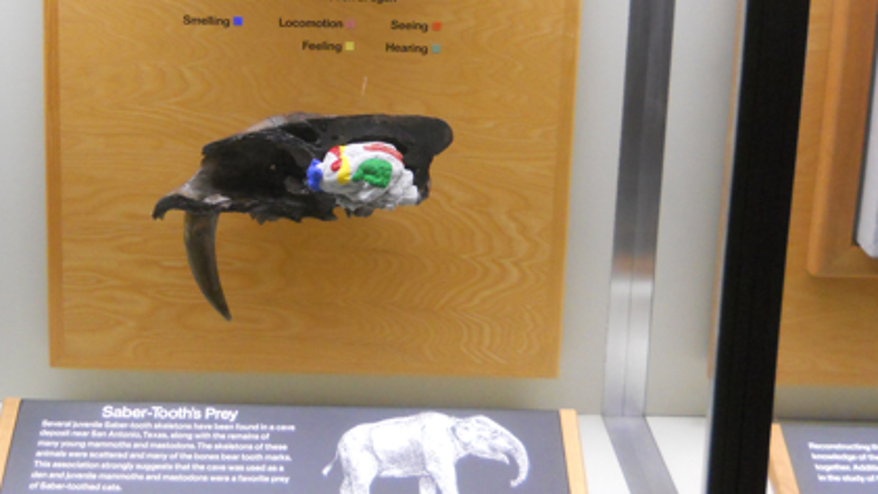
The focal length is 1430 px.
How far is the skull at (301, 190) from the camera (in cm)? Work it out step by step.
Endpoints: (191, 273), (443, 119)
Real size ≈ 32.7 cm
Size in the image = √((443 - 191)² + (273 - 119)²) = 295 px
Distance from the camera = focal length × real size / size in the image = 1430 × 32.7 / 295 = 158.5 cm
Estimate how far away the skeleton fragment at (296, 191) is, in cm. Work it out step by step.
Endpoints: (193, 276), (446, 121)
Real size ≈ 33.0 cm
Size in the image = √((446 - 193)² + (276 - 121)²) = 297 px
Distance from the camera = focal length × real size / size in the image = 1430 × 33.0 / 297 = 158.9 cm
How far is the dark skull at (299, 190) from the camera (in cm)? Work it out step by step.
Endpoints: (193, 275), (446, 122)
Real size ≈ 32.9 cm
Size in the image = √((446 - 193)² + (275 - 122)²) = 296 px
Distance from the camera = focal length × real size / size in the image = 1430 × 32.9 / 296 = 158.9 cm
